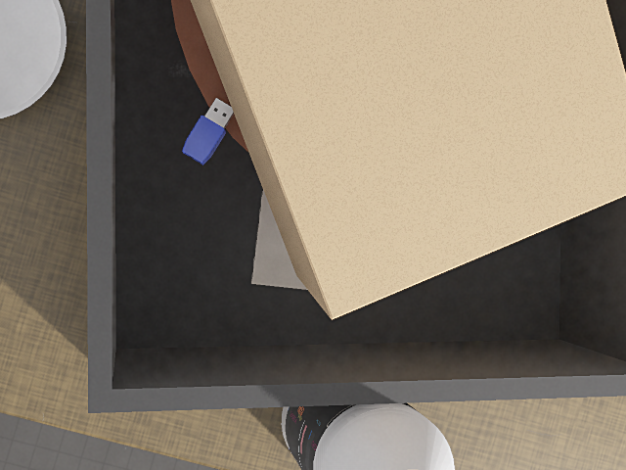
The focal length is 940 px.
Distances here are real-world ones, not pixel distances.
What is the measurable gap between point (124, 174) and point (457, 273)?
0.21m

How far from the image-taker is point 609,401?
0.62 meters

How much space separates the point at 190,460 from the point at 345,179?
0.804 ft

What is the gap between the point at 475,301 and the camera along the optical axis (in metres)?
0.59

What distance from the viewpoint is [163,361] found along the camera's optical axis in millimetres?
510

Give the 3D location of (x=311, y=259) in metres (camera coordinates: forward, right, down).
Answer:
(0.408, -0.001, 0.011)

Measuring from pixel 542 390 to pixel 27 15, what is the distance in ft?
1.15

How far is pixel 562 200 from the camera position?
16.79 inches

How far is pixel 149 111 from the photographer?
0.55 meters

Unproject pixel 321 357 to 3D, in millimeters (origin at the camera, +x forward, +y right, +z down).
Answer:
(527, 5, 69)

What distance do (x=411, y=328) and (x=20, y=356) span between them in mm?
236

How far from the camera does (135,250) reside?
0.55 m

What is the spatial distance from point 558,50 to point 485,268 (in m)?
0.21

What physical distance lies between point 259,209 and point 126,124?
9.3 cm

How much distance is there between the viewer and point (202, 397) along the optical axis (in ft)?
1.46

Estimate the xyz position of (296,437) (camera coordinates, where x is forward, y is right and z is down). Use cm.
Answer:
(52.2, -0.9, 11.2)

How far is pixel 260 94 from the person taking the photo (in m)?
0.39

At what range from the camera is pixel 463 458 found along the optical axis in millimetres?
599
